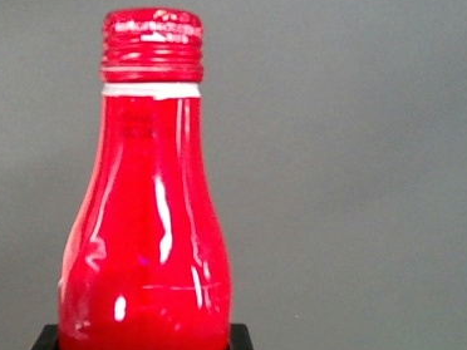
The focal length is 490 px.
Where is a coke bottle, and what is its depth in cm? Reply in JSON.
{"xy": [144, 281], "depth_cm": 12.0}
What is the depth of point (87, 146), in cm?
48.4
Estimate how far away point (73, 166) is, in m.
0.488
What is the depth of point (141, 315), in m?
0.119
